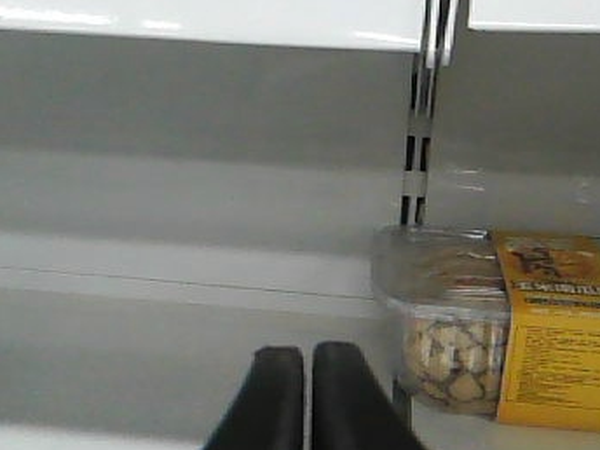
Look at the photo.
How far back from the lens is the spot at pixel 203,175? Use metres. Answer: around 0.704 m
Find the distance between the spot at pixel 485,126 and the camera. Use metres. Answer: around 0.662 m
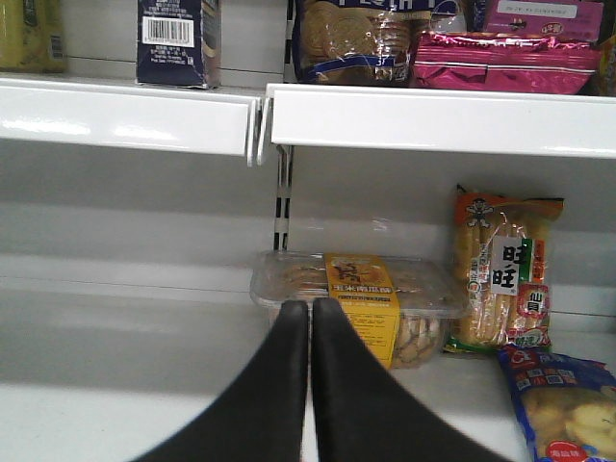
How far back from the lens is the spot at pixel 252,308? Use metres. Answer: around 0.661 m
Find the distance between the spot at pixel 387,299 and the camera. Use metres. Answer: around 0.512 m
